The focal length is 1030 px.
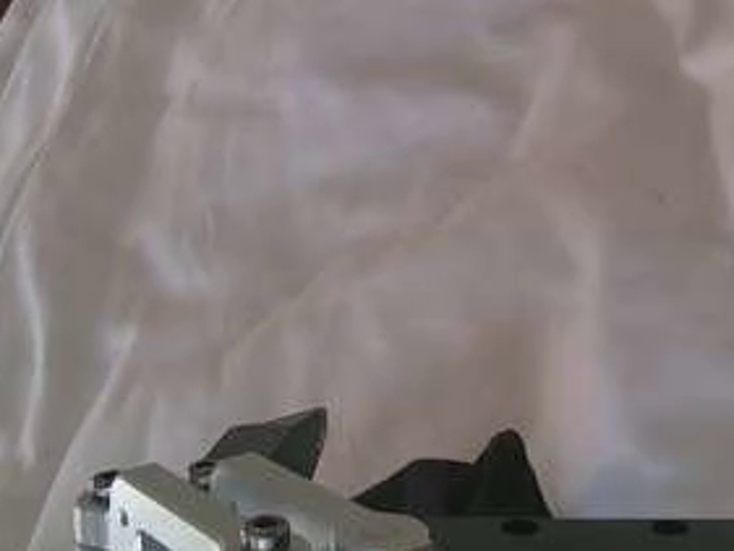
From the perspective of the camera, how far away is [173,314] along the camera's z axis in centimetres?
44.2

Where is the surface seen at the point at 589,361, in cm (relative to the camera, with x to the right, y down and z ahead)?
(5.8, 2.2, 26.3)

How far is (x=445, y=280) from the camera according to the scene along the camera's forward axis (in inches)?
13.01

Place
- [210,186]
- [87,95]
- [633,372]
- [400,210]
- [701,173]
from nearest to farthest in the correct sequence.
1. [633,372]
2. [701,173]
3. [400,210]
4. [210,186]
5. [87,95]

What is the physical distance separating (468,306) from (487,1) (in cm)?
17.2

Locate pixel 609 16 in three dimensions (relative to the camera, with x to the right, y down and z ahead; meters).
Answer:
(0.089, -0.096, 0.364)

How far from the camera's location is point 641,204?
0.942 ft

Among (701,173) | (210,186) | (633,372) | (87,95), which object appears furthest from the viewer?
(87,95)

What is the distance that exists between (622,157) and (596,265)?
4.3 centimetres

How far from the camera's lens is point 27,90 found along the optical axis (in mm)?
880

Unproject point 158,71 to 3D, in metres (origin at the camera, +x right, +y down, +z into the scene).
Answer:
(-0.125, -0.125, 0.641)

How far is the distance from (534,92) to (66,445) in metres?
0.24

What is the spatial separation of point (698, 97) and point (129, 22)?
0.53 metres

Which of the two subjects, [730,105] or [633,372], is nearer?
[633,372]

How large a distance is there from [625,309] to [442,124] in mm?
153

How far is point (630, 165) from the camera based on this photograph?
0.997 ft

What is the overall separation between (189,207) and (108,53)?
0.925 ft

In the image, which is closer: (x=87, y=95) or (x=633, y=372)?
(x=633, y=372)

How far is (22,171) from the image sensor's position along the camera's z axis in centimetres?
68.5

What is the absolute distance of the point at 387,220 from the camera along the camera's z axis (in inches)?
14.98

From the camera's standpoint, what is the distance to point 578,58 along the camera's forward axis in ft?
1.19

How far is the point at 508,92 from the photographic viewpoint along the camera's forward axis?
1.251 ft

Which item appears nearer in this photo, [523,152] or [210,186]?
[523,152]
